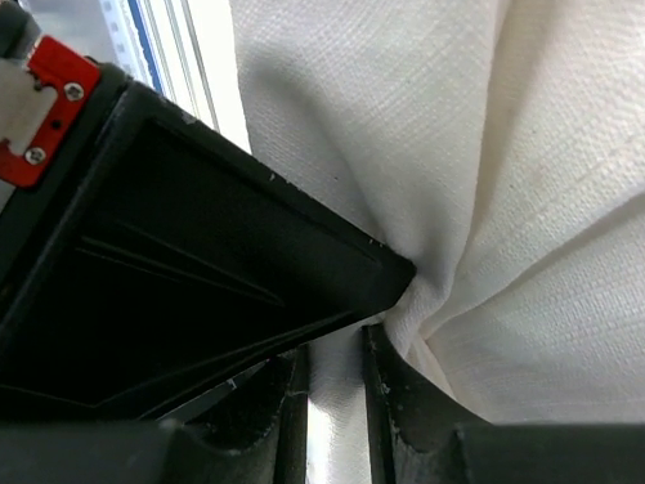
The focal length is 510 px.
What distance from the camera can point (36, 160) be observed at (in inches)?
2.73

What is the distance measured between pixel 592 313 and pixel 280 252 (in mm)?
60

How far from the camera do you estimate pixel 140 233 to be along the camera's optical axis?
3.21 inches

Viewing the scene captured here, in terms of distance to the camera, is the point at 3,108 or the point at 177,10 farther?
the point at 177,10

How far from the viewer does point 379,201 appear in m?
0.12

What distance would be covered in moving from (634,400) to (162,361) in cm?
8.8

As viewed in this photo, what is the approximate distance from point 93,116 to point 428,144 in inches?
2.50

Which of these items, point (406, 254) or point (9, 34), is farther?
point (406, 254)

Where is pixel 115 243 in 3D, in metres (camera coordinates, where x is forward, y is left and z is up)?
(0.080, 0.032, 0.000)

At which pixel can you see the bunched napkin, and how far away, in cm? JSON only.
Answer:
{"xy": [552, 148], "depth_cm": 8.6}

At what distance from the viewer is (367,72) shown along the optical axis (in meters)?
0.11

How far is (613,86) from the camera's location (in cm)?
7.4

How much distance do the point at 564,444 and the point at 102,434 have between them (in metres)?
0.03

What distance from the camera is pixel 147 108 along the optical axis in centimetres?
7.3

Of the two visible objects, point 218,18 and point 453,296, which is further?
point 218,18

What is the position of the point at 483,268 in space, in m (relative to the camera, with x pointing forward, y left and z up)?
(0.111, -0.036, -0.006)

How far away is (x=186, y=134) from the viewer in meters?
0.07

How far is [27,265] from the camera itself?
7.5cm
